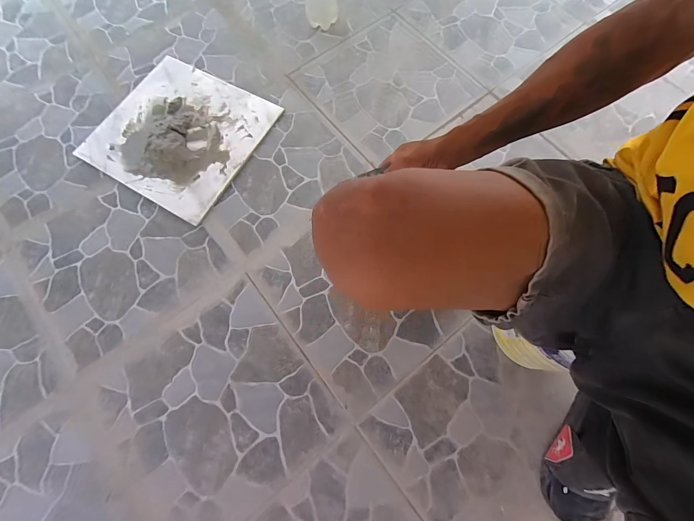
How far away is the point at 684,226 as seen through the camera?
0.220 meters

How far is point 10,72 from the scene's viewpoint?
82.0 cm

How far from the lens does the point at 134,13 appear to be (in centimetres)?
88.2

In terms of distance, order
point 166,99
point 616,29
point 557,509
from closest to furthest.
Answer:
point 616,29 < point 557,509 < point 166,99

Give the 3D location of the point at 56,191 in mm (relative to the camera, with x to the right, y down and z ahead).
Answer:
(-710, -169, 726)

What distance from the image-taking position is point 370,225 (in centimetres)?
19.2

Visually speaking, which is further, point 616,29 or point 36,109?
point 36,109

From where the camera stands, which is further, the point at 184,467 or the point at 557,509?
the point at 184,467

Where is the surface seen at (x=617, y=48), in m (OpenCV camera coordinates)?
(0.275, -0.216, 0.302)

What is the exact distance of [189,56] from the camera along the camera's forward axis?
84.3 cm

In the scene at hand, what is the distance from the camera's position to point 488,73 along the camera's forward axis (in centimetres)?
82.5

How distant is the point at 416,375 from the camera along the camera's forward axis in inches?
23.71

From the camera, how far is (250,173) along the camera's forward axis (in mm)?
743

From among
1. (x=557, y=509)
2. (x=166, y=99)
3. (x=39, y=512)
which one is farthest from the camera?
(x=166, y=99)

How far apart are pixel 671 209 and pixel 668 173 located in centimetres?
2.8

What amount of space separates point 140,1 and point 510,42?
1100 mm

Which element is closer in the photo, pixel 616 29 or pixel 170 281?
pixel 616 29

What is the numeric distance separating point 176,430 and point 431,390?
0.511 m

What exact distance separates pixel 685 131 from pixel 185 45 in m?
1.086

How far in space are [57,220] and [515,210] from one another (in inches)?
37.45

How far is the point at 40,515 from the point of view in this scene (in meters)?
0.556

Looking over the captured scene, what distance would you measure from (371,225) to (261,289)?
51.7 cm

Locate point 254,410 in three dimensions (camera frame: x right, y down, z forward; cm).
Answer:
(-18.5, 30.0, 59.4)
